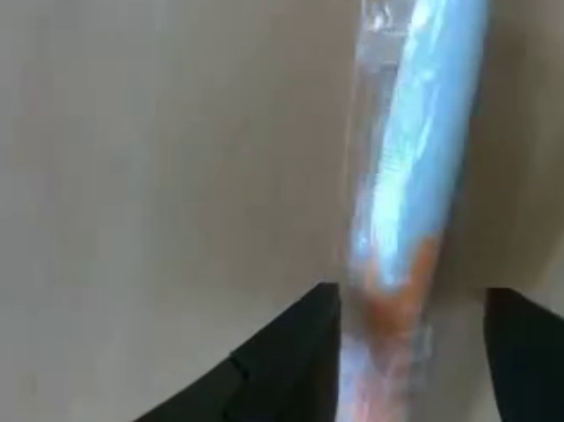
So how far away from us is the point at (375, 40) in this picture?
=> 10 centimetres
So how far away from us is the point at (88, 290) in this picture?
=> 12 centimetres
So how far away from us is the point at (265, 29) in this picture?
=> 10 centimetres
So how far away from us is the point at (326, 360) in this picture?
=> 9 centimetres
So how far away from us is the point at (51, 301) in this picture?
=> 12 centimetres
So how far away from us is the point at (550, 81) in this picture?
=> 10 centimetres
